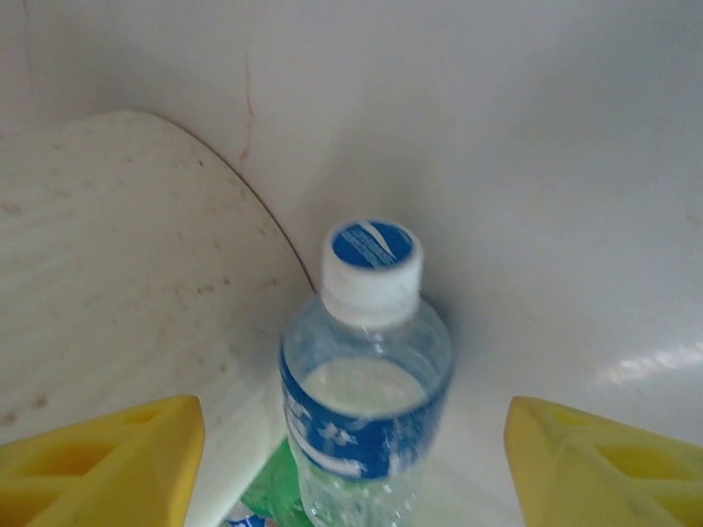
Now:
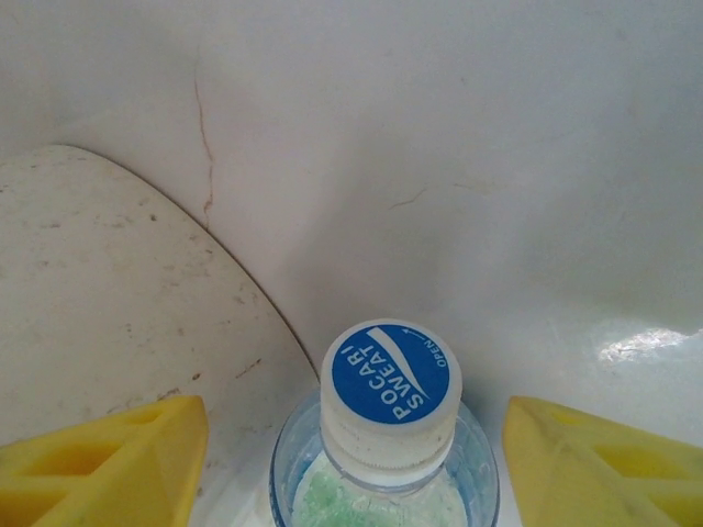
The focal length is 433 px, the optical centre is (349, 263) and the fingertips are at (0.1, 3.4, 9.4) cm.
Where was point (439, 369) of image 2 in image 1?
[407, 243]
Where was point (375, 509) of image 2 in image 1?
[359, 361]
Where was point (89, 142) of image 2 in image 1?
[154, 106]
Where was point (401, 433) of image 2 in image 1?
[376, 276]
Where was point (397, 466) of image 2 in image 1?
[375, 306]
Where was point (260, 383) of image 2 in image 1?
[273, 299]
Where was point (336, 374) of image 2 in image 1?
[336, 245]
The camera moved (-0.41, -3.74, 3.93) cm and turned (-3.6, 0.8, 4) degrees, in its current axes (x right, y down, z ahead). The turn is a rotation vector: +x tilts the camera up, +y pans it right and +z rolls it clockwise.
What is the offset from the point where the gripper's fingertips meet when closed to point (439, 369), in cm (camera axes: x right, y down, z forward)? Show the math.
Match in image 1: (407, 243)
Lens distortion: small
Without the rotation = (407, 243) rotated by (3.6, -0.8, -4) degrees = (399, 212)
Disparity in y = 212 - 369 = -157 px
Pixels from centre = 212 - 263 = -51 px
Depth = (focal length * move down - pixels from centre * move ahead) / disparity = (433 * (-3.74) - (-51) * 3.93) / (-157) = (-1619.42 - (-200.43)) / (-157) = -1418.99 / (-157) = 9.0 cm
Right of the camera = (x - centre x) * depth / focal length = (439 - 349) * 9.0 / 433 = 1.9 cm
Down from the camera = (y - centre y) * depth / focal length = (369 - 263) * 9.0 / 433 = 2.2 cm
From the fingertips = (right, down, depth) - fingertips = (1.9, 2.2, 9.0) - (0.1, 3.4, 9.4) = (1.8, -1.2, -0.4) cm
Would the fingertips close on that exact spot? maybe
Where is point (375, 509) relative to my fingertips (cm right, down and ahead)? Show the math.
Match in image 1: (359, 361)
Lens distortion: small
Without the rotation = (359, 361) rotated by (3.6, -0.8, -4) degrees = (359, 332)
Disparity in y = 332 - 509 = -177 px
Pixels from centre = 332 - 263 = 69 px
Depth = (focal length * move down - pixels from centre * move ahead) / disparity = (433 * (-3.74) - 69 * 3.93) / (-177) = (-1619.42 - 271.17) / (-177) = -1890.59 / (-177) = 10.7 cm
Right of the camera = (x - centre x) * depth / focal length = (375 - 349) * 10.7 / 433 = 0.6 cm
Down from the camera = (y - centre y) * depth / focal length = (509 - 263) * 10.7 / 433 = 6.1 cm
From the fingertips = (right, down, depth) - fingertips = (0.6, 6.1, 10.7) - (0.1, 3.4, 9.4) = (0.5, 2.7, 1.3) cm
Would the fingertips close on that exact spot? no
